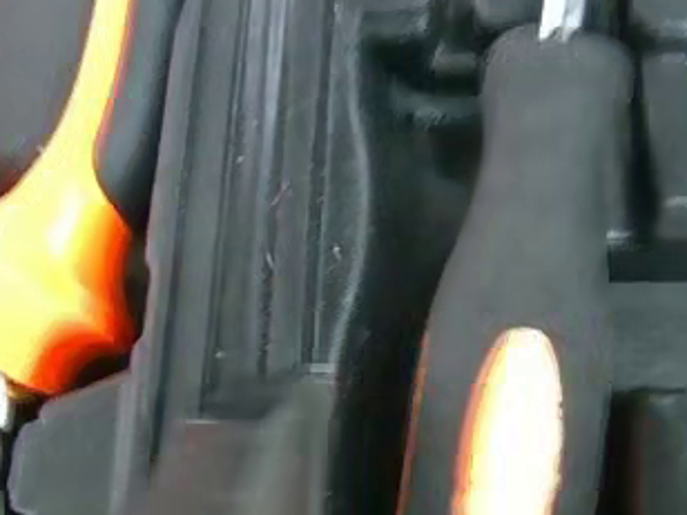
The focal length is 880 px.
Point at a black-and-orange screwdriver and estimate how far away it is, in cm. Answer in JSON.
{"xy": [511, 375], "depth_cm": 9.6}
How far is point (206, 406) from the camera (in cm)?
10.0
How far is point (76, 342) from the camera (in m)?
0.11
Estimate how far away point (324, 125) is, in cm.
11.5
